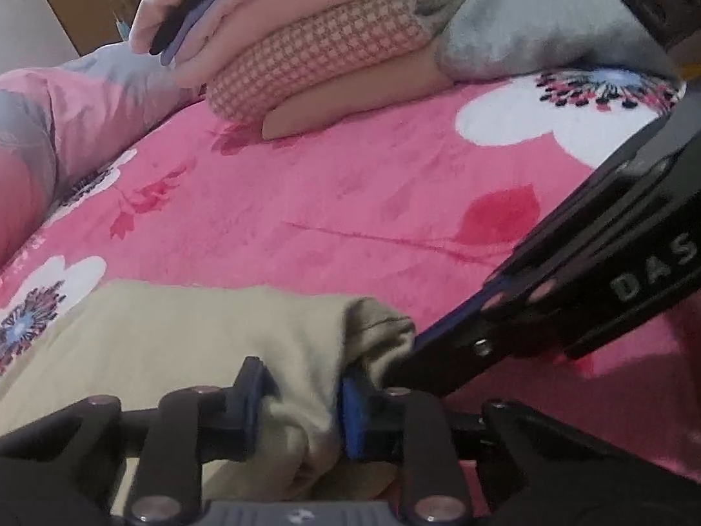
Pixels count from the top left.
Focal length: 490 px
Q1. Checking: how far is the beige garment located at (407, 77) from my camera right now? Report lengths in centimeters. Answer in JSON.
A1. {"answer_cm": 42.0}

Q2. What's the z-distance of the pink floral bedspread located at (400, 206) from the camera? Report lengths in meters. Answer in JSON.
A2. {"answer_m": 0.285}

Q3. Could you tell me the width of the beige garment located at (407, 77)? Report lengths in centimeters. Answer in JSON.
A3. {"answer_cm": 4.1}

